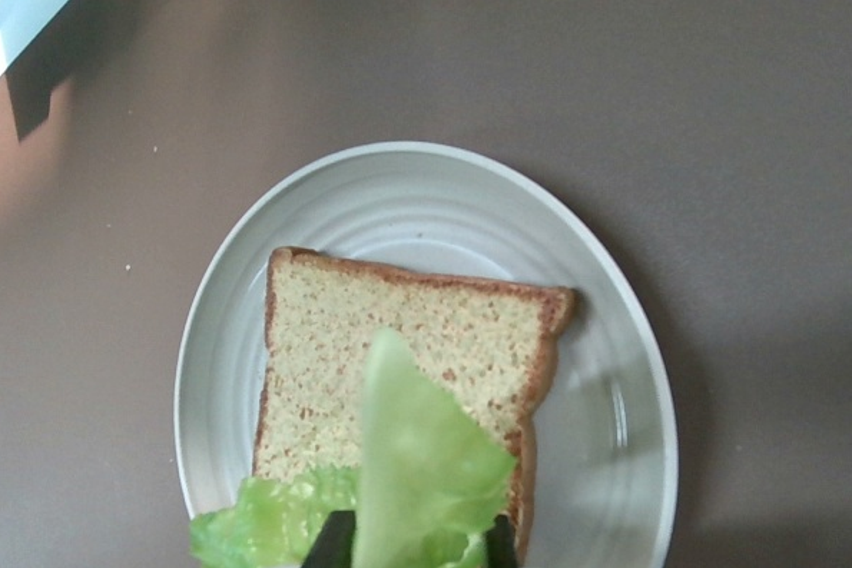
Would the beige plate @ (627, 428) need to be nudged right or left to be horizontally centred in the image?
Left
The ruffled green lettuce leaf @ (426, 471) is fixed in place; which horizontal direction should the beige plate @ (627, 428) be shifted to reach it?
Left
